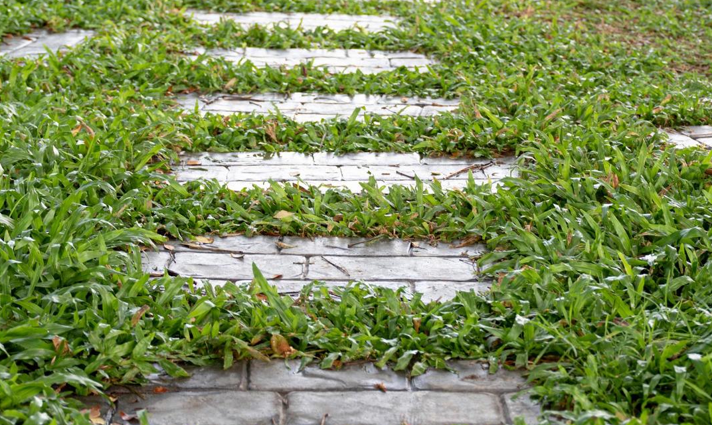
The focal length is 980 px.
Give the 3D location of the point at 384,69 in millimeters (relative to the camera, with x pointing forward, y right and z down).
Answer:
(5290, 152, -772)

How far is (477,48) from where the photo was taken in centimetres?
554

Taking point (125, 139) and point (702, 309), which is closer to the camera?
point (702, 309)

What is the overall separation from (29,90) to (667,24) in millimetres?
3901

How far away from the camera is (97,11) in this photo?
5.99 metres

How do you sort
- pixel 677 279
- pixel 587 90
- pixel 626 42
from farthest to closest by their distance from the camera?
pixel 626 42, pixel 587 90, pixel 677 279

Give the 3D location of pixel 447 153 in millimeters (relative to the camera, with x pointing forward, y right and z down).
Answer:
(4117, 383, -250)

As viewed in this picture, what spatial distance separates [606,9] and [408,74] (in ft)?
7.23

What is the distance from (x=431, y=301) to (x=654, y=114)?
2.07 m

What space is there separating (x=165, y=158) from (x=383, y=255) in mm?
1151

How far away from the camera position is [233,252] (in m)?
3.22

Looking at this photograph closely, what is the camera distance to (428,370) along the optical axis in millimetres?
2568

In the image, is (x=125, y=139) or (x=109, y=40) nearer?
(x=125, y=139)

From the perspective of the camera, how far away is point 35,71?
4751 millimetres

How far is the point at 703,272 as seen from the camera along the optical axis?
2914 mm

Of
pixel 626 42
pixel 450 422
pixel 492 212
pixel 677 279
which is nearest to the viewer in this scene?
pixel 450 422

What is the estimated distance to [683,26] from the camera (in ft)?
20.4

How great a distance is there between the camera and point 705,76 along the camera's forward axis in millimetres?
5213

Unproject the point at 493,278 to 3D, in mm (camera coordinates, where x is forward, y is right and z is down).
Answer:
(3048, 427, 206)

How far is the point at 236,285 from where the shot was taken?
116 inches

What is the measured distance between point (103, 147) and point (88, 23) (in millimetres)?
2232

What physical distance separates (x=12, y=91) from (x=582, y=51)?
2.99m

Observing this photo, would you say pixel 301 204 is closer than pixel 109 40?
Yes
